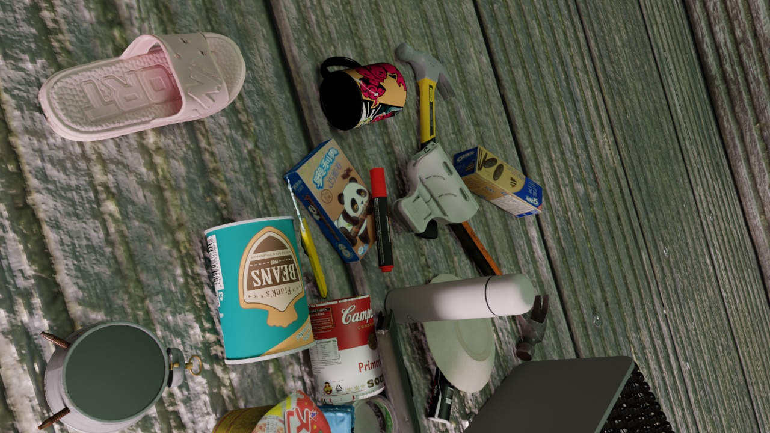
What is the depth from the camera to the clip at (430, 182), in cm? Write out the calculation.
Edges: (418, 152), (463, 222)
True size across the view: about 12.7 cm
Apparent size = sqrt((463 - 418)^2 + (222 - 152)^2) = 83 px
Focal length: about 550 px
Distance = focal length * true size / apparent size = 550 * 12.7 / 83 = 84.2 cm
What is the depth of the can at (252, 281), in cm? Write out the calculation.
Edges: (248, 219), (270, 359)
True size across the view: about 15.7 cm
Apparent size = sqrt((270 - 248)^2 + (359 - 219)^2) = 142 px
Distance = focal length * true size / apparent size = 550 * 15.7 / 142 = 60.8 cm
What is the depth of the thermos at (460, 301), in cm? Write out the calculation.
Edges: (384, 307), (534, 292)
True size across the view: about 20.2 cm
Apparent size = sqrt((534 - 384)^2 + (307 - 292)^2) = 151 px
Distance = focal length * true size / apparent size = 550 * 20.2 / 151 = 73.6 cm
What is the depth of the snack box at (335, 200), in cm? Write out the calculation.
Edges: (305, 156), (372, 247)
True size across the view: about 15.5 cm
Apparent size = sqrt((372 - 305)^2 + (247 - 156)^2) = 113 px
Distance = focal length * true size / apparent size = 550 * 15.5 / 113 = 75.4 cm
